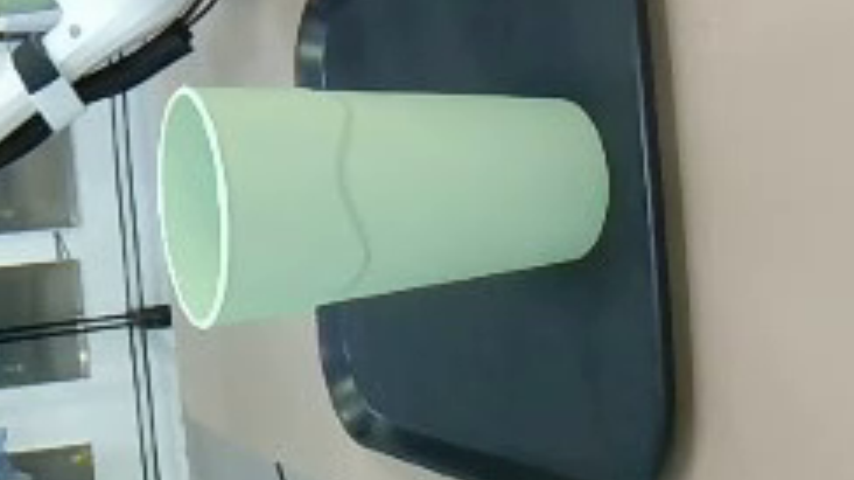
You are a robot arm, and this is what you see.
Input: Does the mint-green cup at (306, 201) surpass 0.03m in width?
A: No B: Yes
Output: B
